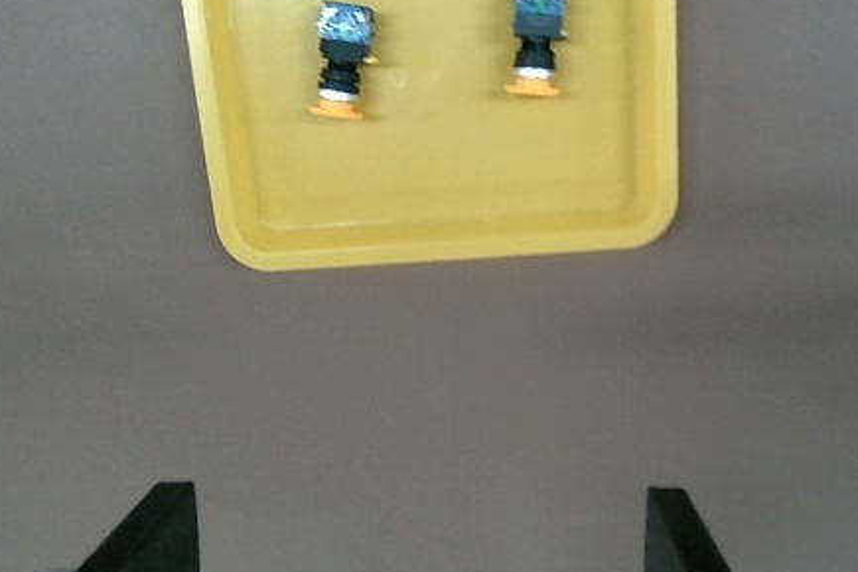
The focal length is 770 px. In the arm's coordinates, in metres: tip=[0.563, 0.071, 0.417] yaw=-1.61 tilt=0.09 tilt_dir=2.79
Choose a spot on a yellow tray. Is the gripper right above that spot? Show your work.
Yellow tray: at (460, 168)
Going straight down, the gripper lands at: (475, 191)
Gap right in the image ≈ -0.012 m
Gap up in the image ≈ 0.018 m
Image right, in the arm's axes = (cos(yaw), sin(yaw)) = (cos(-1.61), sin(-1.61)) = (-0.039, -0.999)
Image up, in the arm's axes = (-sin(yaw), cos(yaw)) = (0.999, -0.039)
Move = gap right × image right + gap up × image up = -0.012 × (-0.039, -0.999) + 0.018 × (0.999, -0.039) = (0.018, 0.011) m
Target = tip + move = (0.563, 0.071) + (0.018, 0.011) = (0.581, 0.082) m
Length of the move = √(0.018² + 0.011²) = 0.021 m
Lined up (within 0.02 m)? 0.021 ≥ 0.02, so no
